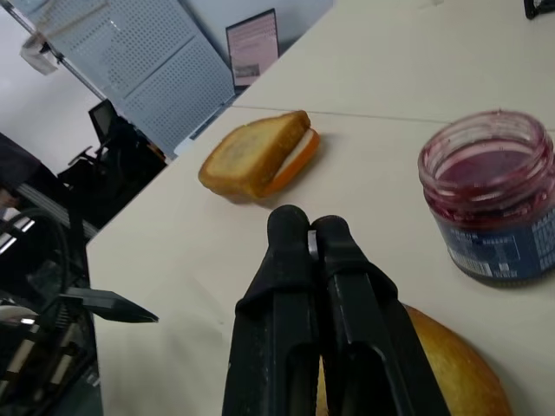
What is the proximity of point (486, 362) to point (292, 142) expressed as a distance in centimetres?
27.1

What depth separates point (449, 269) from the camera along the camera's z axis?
21.0cm

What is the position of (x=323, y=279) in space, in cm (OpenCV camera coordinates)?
(1.1, 1.5, 7.3)

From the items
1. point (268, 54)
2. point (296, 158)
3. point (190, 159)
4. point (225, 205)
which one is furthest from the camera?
point (268, 54)

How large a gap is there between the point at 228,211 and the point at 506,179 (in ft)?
1.04

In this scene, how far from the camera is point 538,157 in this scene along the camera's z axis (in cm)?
13.9

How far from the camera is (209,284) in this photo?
0.34m

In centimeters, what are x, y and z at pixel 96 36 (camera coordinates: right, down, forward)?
(-68.5, -66.4, 130.6)

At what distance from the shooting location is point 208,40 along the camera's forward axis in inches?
59.97

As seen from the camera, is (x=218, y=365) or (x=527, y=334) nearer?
(x=527, y=334)

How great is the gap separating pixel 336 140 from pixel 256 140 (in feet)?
0.30

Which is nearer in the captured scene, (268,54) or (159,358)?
(159,358)

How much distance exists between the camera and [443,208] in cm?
16.7

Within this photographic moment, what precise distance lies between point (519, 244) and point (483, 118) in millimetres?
63

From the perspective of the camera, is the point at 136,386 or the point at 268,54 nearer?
the point at 136,386

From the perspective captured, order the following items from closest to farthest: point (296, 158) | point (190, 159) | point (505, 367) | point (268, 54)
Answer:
point (505, 367) → point (296, 158) → point (190, 159) → point (268, 54)

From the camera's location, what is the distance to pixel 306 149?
0.36 metres

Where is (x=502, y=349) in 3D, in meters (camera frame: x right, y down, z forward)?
(0.114, 0.070, 0.167)

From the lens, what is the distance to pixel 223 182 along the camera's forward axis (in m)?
0.38

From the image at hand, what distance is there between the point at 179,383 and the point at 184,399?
0.02 meters

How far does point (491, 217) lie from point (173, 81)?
60.40 inches

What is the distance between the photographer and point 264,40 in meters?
1.02

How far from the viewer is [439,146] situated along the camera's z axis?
0.559 feet
